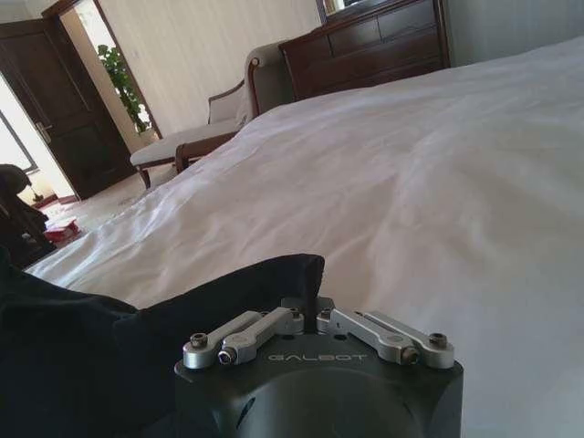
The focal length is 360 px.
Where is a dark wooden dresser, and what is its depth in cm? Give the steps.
Pixel: (394, 40)
Edge pixels: (286, 62), (444, 28)
Size in the image = sqrt((444 - 286)**2 + (62 - 28)**2) = 162 px
Real size ~ 111.6 cm
Depth = focal length * real size / size in the image = 360 * 111.6 / 162 = 248.0 cm
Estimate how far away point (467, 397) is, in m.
0.199
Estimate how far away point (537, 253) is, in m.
0.267
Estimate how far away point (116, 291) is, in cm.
43.3
